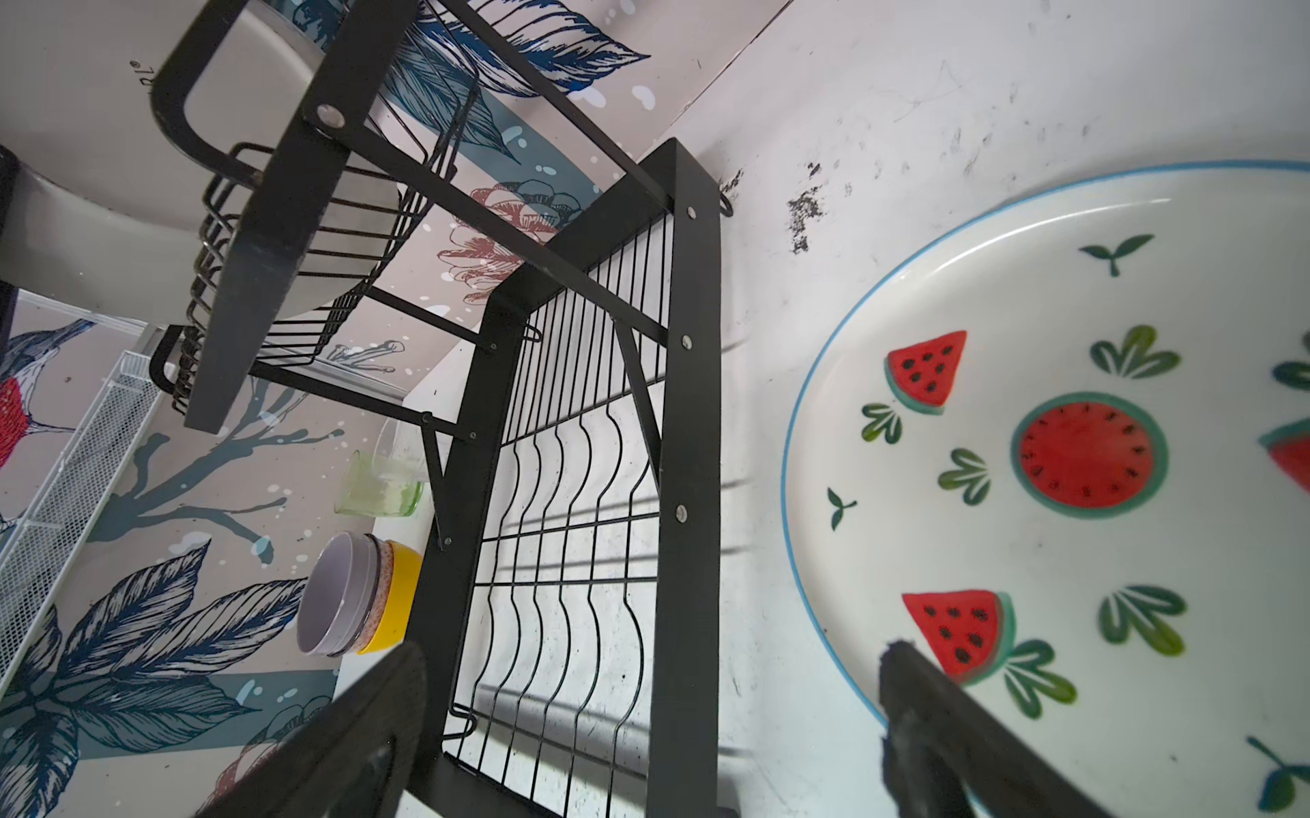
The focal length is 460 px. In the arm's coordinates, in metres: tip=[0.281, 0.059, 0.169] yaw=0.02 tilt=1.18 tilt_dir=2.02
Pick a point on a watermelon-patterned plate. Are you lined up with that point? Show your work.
Watermelon-patterned plate: pixel (1027, 296)
Going straight down, the gripper lands at: (901, 675)
Gap right in the picture ≈ 0.087 m
Gap up in the picture ≈ 0.124 m
Picture right, in the arm's axes = (cos(yaw), sin(yaw)) = (cos(0.02), sin(0.02)) = (1.000, 0.020)
Picture up, in the arm's axes = (-sin(yaw), cos(yaw)) = (-0.020, 1.000)
Move = gap right × picture right + gap up × picture up = 0.087 × (1.000, 0.020) + 0.124 × (-0.020, 1.000) = (0.085, 0.126) m
Goal = tip + move = (0.281, 0.059) + (0.085, 0.126) = (0.366, 0.185) m
Length of the move = √(0.085² + 0.126²) = 0.152 m
Lined up (within 0.02 m)? 0.152 ≥ 0.02, so no
